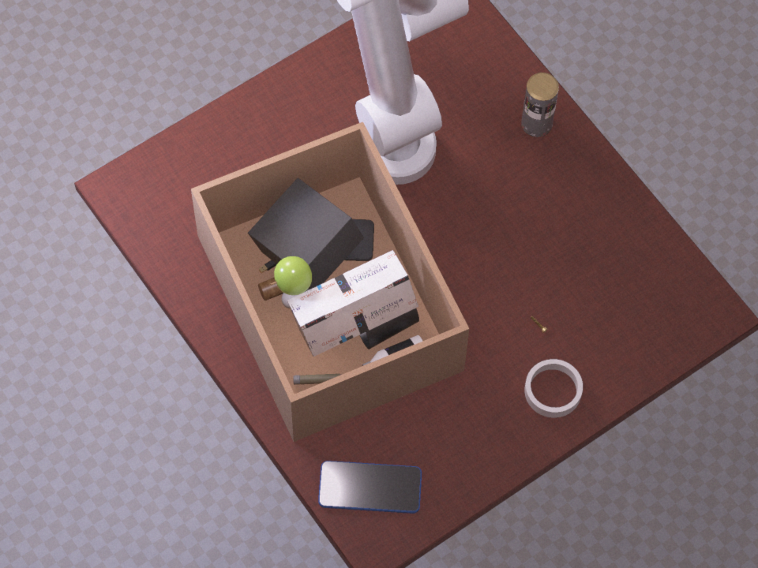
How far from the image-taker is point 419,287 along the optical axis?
3.514 metres

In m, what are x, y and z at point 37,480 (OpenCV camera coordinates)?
(-0.660, 0.379, 4.172)

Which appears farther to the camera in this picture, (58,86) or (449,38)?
(58,86)

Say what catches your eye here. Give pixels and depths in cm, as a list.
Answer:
- can (539, 104): 356.4 cm
- box (306, 231): 345.6 cm

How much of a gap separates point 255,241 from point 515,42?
61.3 centimetres

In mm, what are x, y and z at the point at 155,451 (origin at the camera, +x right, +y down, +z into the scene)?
(-434, 326, 4200)

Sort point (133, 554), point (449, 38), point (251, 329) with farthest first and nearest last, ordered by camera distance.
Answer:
point (133, 554) > point (449, 38) > point (251, 329)

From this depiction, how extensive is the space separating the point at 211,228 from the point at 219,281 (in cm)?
15.9

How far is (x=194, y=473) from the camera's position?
418.1cm

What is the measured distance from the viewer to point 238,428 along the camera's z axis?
4.222 meters

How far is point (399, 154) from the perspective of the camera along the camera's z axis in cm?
358.4

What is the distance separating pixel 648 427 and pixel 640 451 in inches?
2.07

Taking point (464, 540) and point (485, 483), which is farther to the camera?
point (464, 540)

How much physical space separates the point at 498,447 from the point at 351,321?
1.020 feet

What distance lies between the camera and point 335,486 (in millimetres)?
3394

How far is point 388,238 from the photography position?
141.05 inches

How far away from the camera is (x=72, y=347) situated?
4290 millimetres

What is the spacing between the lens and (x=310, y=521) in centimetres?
414.4
